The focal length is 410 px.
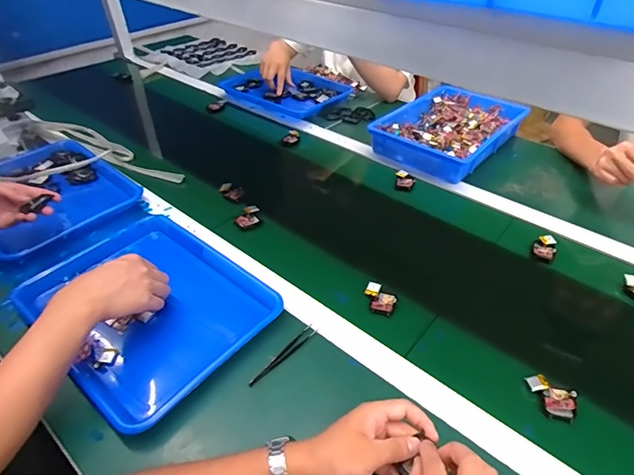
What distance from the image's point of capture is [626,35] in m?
0.22

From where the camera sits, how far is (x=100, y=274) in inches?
20.50

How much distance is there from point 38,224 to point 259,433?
1.750 feet

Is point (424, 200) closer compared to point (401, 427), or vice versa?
point (401, 427)

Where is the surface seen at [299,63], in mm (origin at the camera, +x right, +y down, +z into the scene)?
(-57, -574, 1362)

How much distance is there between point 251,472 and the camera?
1.255ft

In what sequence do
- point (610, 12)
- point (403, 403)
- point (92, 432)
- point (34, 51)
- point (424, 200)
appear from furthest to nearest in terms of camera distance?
point (34, 51), point (424, 200), point (92, 432), point (403, 403), point (610, 12)

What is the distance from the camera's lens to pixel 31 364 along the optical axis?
0.43 m

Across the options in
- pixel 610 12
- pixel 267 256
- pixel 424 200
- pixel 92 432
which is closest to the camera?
pixel 610 12

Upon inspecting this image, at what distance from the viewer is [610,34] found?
0.22 metres

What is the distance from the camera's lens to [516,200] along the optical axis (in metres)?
0.81

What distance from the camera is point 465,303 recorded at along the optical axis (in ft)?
4.05

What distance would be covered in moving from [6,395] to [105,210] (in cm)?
38.8

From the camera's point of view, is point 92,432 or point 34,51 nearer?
point 92,432

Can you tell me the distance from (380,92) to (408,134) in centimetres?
23.7

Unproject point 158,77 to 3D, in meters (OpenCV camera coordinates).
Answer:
(-0.495, -0.505, 1.317)

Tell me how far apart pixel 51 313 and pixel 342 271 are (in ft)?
1.23

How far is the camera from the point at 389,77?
3.519 feet

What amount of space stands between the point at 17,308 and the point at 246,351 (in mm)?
353

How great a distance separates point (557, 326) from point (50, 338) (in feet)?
3.66

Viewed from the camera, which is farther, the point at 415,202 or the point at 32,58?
the point at 32,58

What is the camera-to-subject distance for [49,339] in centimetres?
44.9

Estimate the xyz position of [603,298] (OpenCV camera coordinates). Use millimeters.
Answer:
(741, 157, 1033)
